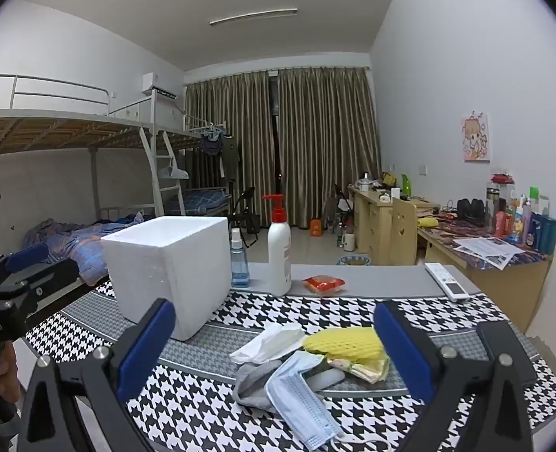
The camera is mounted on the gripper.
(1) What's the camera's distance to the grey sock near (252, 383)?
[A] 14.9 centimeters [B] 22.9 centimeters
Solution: [B] 22.9 centimeters
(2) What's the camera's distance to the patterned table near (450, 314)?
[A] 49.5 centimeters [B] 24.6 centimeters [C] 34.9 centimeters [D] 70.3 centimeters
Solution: [C] 34.9 centimeters
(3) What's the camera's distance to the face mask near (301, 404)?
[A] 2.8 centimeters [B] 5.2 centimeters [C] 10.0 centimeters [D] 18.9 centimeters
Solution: [D] 18.9 centimeters
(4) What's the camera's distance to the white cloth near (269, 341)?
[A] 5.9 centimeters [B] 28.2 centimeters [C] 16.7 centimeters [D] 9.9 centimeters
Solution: [B] 28.2 centimeters
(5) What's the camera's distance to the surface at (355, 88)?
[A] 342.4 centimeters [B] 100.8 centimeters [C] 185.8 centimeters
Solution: [A] 342.4 centimeters
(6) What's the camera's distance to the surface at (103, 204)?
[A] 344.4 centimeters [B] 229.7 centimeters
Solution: [B] 229.7 centimeters
